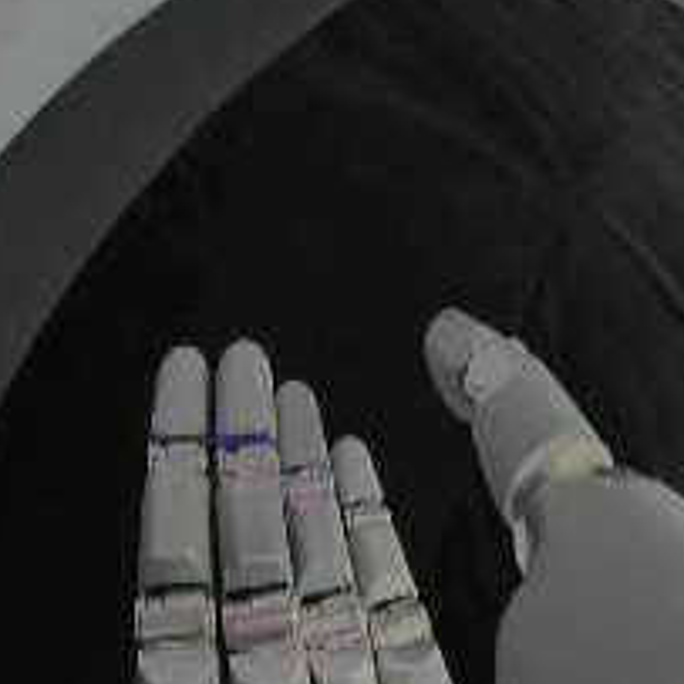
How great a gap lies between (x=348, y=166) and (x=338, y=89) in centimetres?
15.4

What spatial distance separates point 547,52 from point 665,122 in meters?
0.447

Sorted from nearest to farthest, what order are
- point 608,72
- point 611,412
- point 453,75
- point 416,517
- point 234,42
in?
point 234,42 < point 416,517 < point 611,412 < point 453,75 < point 608,72

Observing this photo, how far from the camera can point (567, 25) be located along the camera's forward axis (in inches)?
45.94

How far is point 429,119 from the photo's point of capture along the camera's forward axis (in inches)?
32.72

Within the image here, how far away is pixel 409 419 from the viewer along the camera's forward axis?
59.3 cm

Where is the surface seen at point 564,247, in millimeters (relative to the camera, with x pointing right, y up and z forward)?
(398, 159, 788)

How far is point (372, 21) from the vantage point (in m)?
0.915

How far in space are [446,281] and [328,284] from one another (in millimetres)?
180

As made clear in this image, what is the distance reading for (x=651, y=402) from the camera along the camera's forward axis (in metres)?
0.701

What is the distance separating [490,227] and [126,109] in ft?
2.039

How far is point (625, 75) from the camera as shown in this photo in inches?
45.74

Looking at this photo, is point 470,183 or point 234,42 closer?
point 234,42

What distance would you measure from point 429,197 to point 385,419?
331 millimetres

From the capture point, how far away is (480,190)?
788 mm

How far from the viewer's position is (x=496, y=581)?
0.523m

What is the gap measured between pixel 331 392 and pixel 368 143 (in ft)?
1.217

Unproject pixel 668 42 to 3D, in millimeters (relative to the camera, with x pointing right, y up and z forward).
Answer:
(1176, 1079, 1447)

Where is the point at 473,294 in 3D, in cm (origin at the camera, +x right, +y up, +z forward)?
(19.9, 6.3, 69.6)

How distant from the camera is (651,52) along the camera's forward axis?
4.341ft

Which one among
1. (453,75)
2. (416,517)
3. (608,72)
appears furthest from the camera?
(608,72)

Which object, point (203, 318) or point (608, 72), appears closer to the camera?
point (203, 318)

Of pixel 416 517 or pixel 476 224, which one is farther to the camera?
pixel 476 224
